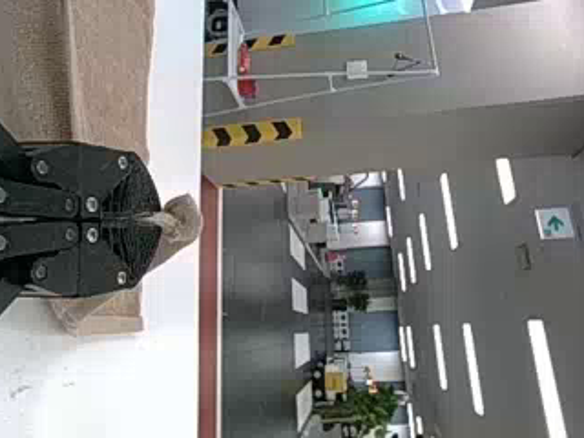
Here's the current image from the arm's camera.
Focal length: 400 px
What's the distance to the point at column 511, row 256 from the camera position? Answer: 412 centimeters
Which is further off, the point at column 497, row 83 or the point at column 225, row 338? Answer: the point at column 225, row 338
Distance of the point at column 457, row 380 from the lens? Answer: 684 centimeters
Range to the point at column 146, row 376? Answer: 45 centimeters
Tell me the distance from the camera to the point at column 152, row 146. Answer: 51 centimeters
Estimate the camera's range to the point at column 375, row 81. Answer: 236 centimeters
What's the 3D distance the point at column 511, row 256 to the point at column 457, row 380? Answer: 368 centimeters
